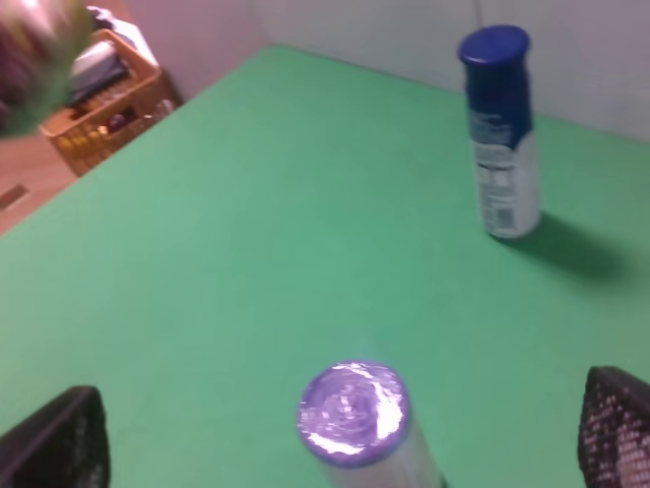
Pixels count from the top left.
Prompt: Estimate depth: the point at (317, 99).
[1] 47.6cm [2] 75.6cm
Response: 2

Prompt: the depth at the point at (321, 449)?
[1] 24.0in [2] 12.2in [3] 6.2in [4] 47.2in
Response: 2

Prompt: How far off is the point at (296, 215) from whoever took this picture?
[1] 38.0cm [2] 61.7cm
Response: 2

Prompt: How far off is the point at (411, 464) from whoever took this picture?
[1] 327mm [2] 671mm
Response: 1

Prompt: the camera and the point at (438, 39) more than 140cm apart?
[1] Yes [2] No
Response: 2

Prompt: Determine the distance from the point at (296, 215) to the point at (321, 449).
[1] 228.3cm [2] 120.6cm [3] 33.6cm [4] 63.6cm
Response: 3

